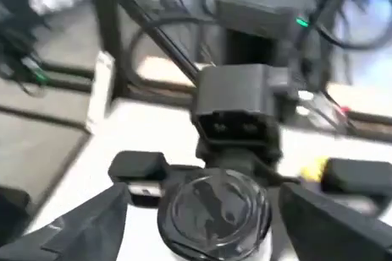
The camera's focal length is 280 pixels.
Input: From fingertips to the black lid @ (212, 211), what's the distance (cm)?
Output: 1.0 centimetres
